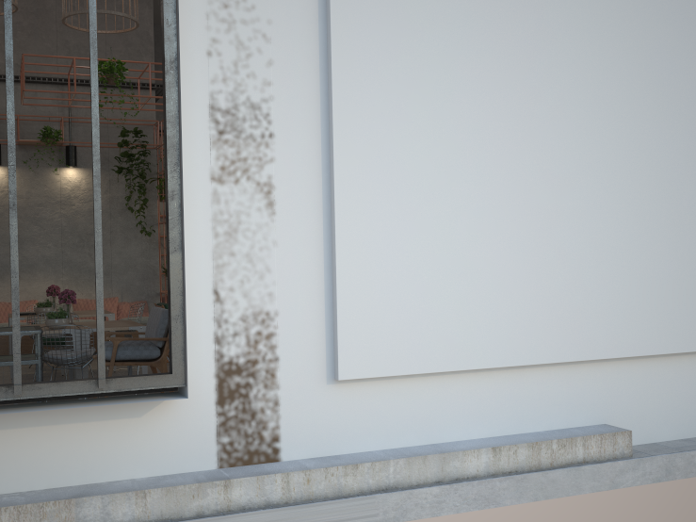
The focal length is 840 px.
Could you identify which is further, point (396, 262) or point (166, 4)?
point (396, 262)

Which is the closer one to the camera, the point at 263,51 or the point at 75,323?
the point at 263,51

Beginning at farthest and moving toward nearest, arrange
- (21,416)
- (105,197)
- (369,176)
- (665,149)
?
(105,197) → (665,149) → (369,176) → (21,416)

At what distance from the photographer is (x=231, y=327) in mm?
5383

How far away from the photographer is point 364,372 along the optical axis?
5.67 meters

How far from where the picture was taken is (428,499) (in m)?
5.53

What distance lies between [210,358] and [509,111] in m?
2.79

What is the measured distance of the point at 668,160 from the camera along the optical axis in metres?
6.70

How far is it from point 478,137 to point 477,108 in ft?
0.67

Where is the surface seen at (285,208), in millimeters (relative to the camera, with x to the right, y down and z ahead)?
(-412, -346, 5533)

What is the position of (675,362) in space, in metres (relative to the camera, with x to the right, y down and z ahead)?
(2.66, 0.82, 6.82)

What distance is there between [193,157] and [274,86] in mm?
734

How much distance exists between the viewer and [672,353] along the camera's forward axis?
6.80m

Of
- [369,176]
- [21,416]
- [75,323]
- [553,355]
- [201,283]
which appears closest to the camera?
[21,416]

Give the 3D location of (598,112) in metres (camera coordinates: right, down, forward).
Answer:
(1.92, -1.14, 6.44)

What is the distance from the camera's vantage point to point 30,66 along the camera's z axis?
14222mm

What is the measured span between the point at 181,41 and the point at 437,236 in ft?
7.09

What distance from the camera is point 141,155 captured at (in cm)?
1440

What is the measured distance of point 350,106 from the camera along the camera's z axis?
5.64 metres

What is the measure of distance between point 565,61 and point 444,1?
1092 mm

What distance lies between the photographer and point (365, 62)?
5.69 metres

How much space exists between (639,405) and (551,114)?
7.92 feet
